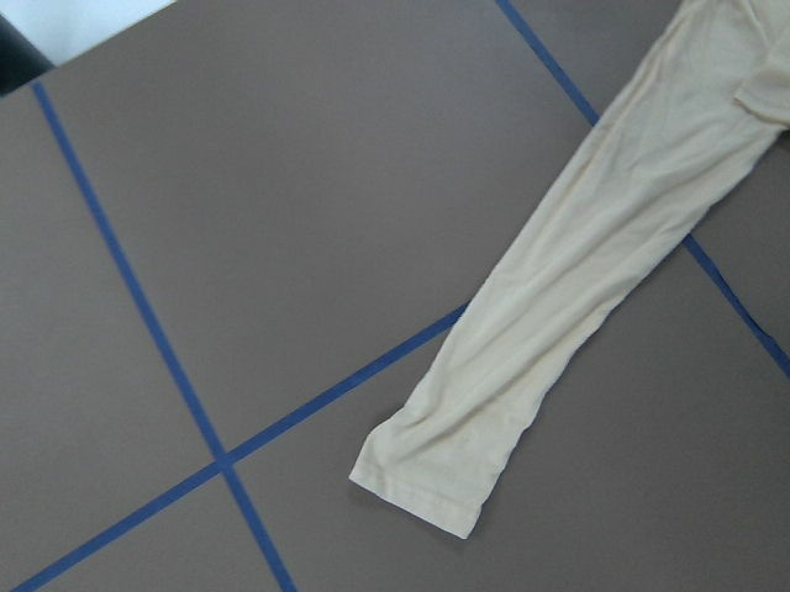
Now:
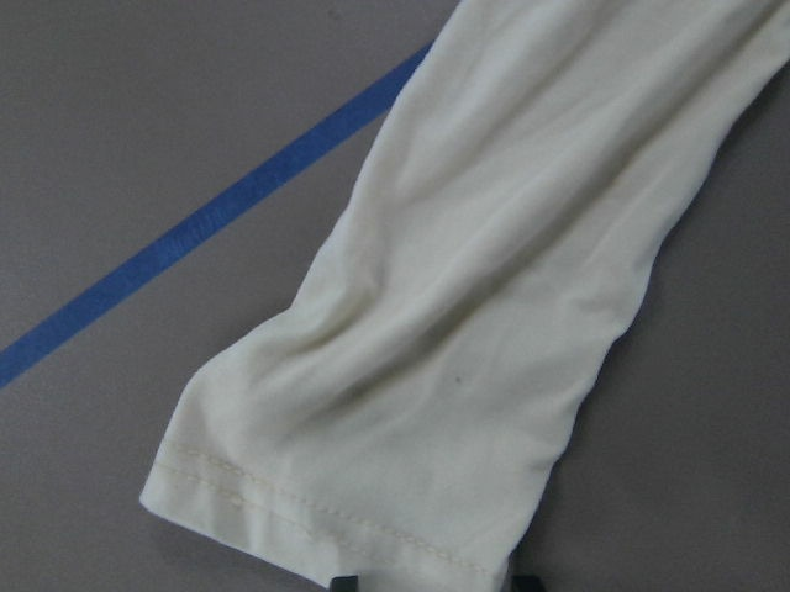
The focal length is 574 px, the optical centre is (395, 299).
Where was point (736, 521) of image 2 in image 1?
[564, 499]
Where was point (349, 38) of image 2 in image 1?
[431, 300]
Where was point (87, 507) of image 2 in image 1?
[321, 480]
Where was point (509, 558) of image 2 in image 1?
[482, 505]
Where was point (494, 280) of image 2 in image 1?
[482, 404]
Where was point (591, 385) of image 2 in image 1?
[514, 447]
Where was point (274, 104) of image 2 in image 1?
[400, 324]
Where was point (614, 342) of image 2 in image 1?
[525, 430]
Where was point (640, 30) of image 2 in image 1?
[543, 311]
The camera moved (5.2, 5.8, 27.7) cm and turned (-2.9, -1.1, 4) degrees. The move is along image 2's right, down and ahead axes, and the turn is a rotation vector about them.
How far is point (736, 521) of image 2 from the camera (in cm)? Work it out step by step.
Match in image 1: (564, 499)
Lens distortion: small
Without the rotation = (564, 499) rotated by (2.9, 1.1, -4) degrees = (586, 456)
Shift in x = 586 - 736 = -150 px
Pixels from centre = 586 - 395 = 191 px
Depth = (focal length * move right - pixels from centre * move ahead) / shift = (574 * 5.2 - 191 * 27.7) / (-150) = (2984.8 - 5290.7) / (-150) = -2305.9 / (-150) = 15.4 cm
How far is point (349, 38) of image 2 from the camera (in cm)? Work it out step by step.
Match in image 1: (431, 300)
Lens distortion: small
Without the rotation = (431, 300) rotated by (2.9, 1.1, -4) degrees = (441, 268)
Shift in y = 268 - 38 = 230 px
Pixels from centre = 268 - 299 = -31 px
Depth = (focal length * move down - pixels from centre * move ahead) / shift = (574 * 5.8 - (-31) * 27.7) / 230 = (3329.2 - (-858.7)) / 230 = 4187.9 / 230 = 18.2 cm
